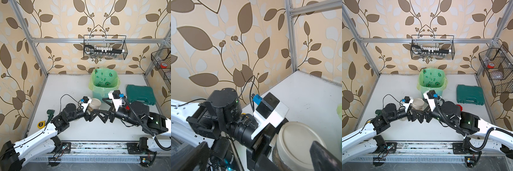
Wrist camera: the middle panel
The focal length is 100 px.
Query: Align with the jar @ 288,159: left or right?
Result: Right.
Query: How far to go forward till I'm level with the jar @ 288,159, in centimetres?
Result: Roughly 3.2 cm.
